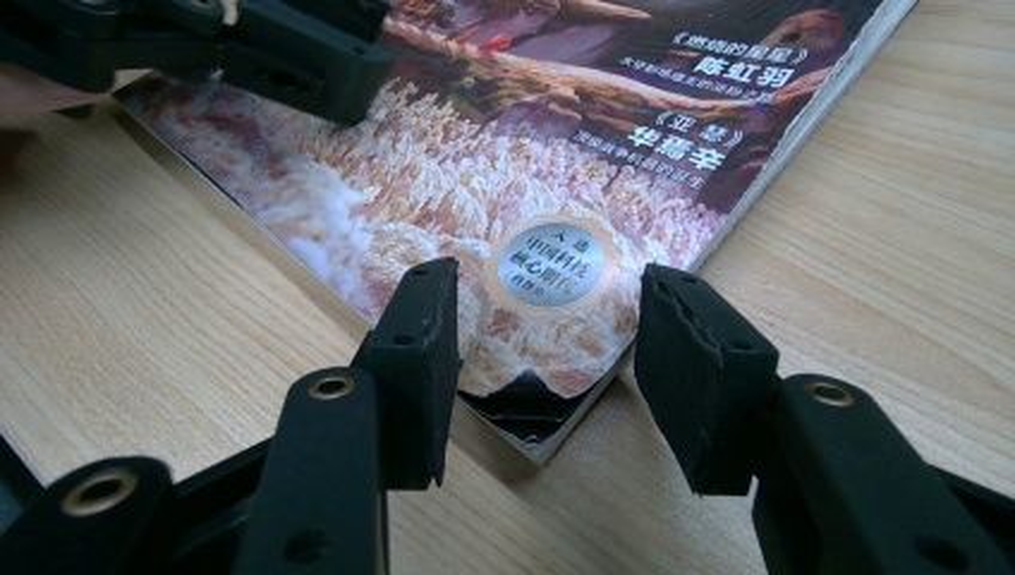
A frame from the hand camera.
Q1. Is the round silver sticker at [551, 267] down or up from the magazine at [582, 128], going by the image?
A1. Down

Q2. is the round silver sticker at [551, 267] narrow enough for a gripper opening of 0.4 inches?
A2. No

